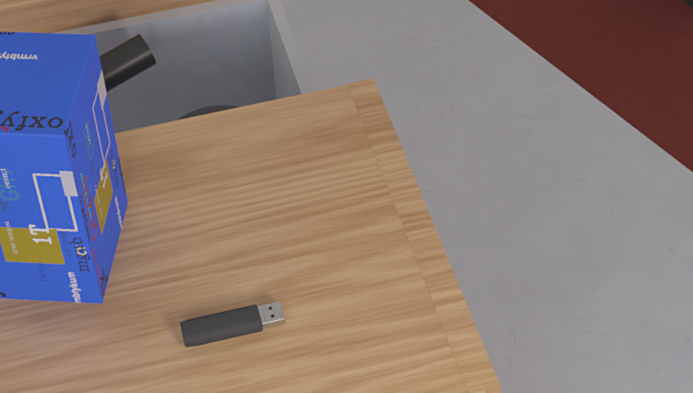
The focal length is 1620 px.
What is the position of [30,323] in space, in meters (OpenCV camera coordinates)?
(-0.163, 0.066, 0.836)

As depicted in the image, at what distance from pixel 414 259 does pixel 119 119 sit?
0.339m

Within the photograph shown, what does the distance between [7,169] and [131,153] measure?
15.0cm

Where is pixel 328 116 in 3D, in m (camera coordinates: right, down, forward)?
(-0.010, -0.046, 0.932)

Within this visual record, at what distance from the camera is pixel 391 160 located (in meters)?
0.906

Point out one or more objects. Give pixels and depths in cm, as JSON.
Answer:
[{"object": "plug", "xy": [231, 323], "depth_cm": 82.0}]

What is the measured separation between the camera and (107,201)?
843mm

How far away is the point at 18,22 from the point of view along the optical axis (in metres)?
1.049

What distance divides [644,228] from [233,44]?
1.386ft

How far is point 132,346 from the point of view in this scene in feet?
2.700

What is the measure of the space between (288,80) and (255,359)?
0.956 feet

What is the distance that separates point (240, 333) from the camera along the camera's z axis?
0.821m

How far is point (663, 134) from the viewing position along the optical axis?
267.9 cm

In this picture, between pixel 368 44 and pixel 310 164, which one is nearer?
pixel 310 164

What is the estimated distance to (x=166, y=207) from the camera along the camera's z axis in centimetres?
88.8

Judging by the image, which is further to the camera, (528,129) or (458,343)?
(528,129)

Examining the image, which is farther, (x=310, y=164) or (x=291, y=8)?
(x=291, y=8)

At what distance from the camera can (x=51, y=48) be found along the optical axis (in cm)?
79.5
